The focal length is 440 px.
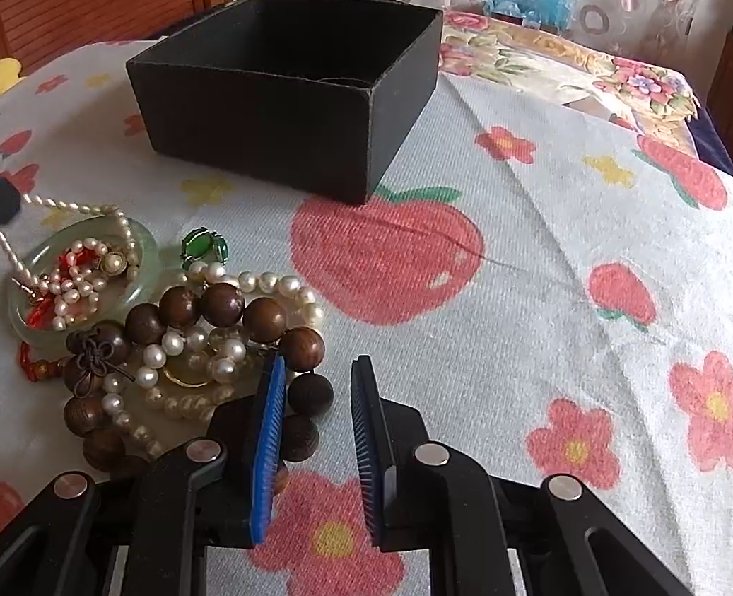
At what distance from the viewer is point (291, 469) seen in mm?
119

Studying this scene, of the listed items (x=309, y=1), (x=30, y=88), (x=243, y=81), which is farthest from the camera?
(x=30, y=88)

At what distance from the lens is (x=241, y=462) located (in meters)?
0.08

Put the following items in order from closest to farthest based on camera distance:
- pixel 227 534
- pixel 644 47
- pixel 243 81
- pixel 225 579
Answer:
pixel 227 534
pixel 225 579
pixel 243 81
pixel 644 47

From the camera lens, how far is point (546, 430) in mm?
129

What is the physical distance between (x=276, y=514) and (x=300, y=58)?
0.27 metres

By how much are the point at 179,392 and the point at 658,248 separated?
0.712 feet

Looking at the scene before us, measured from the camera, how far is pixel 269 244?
0.17 metres

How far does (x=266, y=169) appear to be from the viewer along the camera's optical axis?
18.8cm

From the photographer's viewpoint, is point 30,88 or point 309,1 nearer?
point 309,1

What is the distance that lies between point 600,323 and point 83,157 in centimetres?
28.0

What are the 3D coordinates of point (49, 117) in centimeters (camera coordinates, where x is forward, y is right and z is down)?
(24.2, -23.6, -13.3)

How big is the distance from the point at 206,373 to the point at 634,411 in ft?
0.48

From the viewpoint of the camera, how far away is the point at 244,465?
76 millimetres

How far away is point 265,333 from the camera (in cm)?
12.6

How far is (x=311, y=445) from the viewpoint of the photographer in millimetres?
118

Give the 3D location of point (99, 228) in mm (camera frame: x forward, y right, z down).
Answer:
(163, -116, -29)

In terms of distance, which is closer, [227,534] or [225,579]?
[227,534]

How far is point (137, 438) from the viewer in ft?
0.37

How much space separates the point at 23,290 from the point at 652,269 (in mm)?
281

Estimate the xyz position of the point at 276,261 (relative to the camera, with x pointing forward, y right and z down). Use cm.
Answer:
(16.6, -3.5, -1.4)

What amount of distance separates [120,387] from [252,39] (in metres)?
0.23
